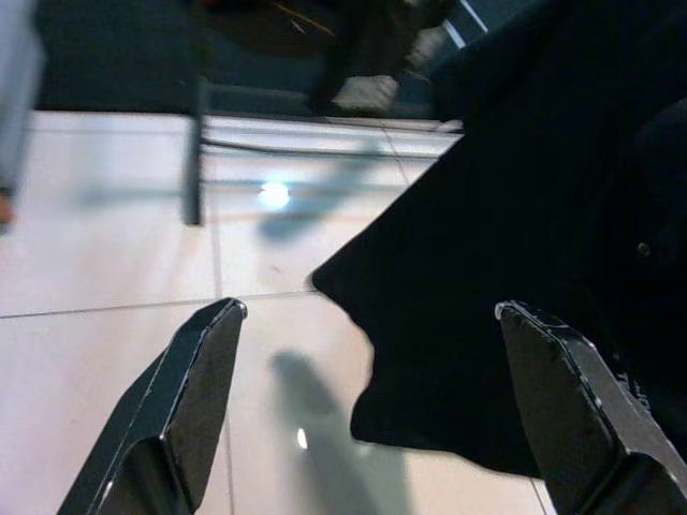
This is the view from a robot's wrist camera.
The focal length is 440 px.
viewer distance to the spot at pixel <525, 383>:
97 millimeters.
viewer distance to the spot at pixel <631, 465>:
65 millimeters.
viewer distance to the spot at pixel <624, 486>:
67 millimeters.
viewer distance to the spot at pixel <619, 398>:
72 millimeters.
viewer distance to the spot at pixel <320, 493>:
785 millimeters.
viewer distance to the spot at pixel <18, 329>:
819 millimeters.
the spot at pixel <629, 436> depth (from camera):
66 millimeters.
